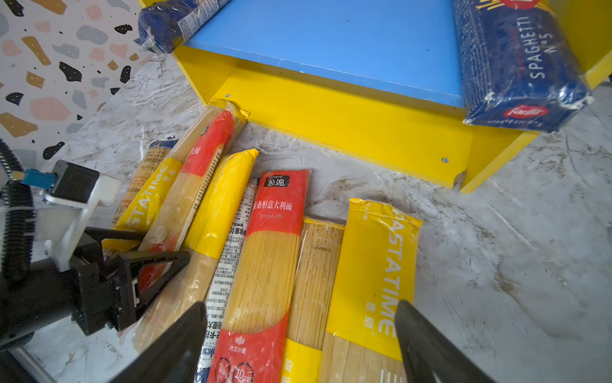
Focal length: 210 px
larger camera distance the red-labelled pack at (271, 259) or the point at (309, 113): point at (309, 113)
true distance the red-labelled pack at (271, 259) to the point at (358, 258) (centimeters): 11
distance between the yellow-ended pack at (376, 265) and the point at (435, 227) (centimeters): 12
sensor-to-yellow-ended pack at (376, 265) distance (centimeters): 23
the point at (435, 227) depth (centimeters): 30
